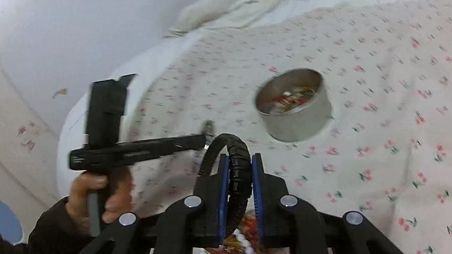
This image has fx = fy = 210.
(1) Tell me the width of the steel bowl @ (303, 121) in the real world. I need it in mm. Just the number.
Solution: 88
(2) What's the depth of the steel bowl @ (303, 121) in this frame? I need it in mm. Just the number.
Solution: 247
